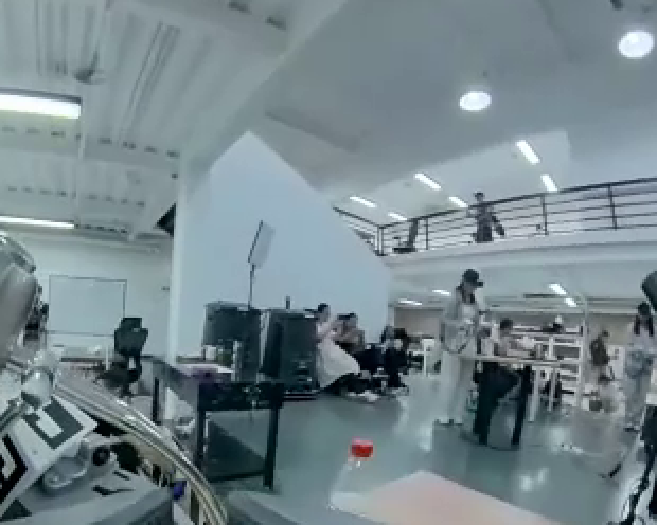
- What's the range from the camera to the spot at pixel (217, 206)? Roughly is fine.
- 3.10m
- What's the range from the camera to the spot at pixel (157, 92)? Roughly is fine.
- 2.14m
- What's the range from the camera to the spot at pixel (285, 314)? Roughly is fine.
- 3.54m
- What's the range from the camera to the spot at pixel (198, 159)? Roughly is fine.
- 2.84m
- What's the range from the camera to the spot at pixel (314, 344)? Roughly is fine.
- 3.77m
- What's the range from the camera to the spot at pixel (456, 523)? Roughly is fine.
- 0.58m
